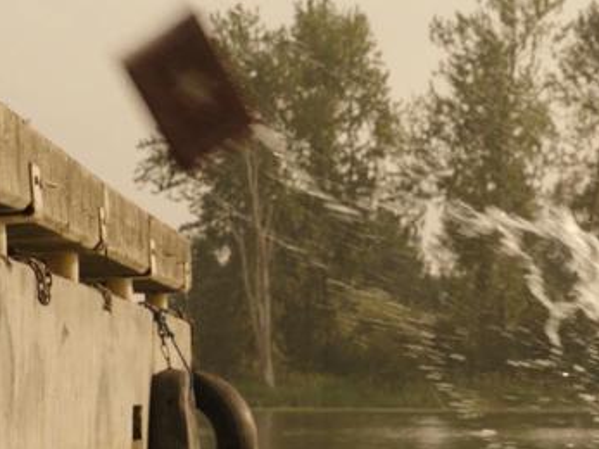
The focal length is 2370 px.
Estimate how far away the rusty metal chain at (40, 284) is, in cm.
1461.7
